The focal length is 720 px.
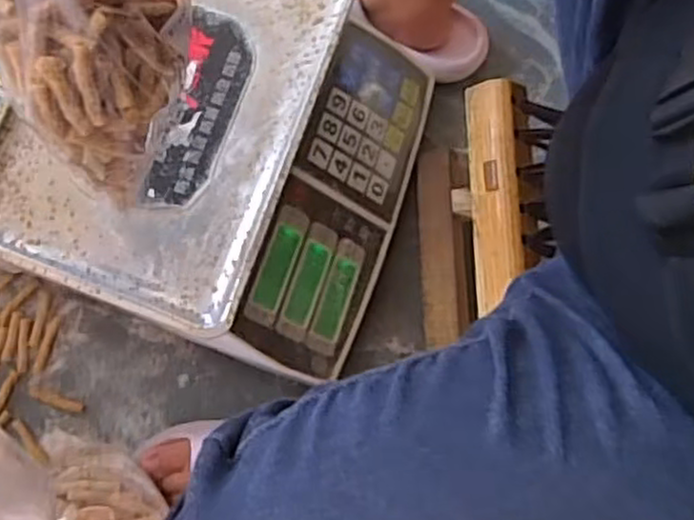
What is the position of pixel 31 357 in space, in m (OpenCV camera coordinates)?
(-0.280, 0.088, 0.615)

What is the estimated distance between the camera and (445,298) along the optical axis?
2.144 ft

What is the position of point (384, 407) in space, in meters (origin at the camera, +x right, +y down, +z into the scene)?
(0.011, 0.052, 0.276)

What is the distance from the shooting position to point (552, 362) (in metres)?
0.318

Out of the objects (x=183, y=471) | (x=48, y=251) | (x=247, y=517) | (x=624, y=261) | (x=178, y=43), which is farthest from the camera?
(x=183, y=471)

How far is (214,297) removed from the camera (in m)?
0.542

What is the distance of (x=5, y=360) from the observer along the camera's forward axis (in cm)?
60.7

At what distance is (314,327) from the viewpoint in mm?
620

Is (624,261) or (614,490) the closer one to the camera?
(614,490)

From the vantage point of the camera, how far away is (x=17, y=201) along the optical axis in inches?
21.10

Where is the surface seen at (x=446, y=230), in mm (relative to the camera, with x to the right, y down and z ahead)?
(83, -28, 671)

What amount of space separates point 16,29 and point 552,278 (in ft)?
1.020

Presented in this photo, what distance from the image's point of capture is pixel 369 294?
0.661m

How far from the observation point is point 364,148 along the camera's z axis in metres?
0.651

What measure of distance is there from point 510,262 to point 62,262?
32.2 cm

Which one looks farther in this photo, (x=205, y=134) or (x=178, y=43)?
(x=205, y=134)

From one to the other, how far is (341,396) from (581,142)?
0.588 ft

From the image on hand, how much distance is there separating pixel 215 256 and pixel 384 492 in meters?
0.346

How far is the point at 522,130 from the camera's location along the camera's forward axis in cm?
54.6

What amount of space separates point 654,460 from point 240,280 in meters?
0.323

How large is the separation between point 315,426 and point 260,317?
12.62 inches

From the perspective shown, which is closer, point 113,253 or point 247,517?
point 247,517

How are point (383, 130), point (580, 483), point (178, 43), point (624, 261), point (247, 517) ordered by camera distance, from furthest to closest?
point (383, 130), point (178, 43), point (624, 261), point (580, 483), point (247, 517)
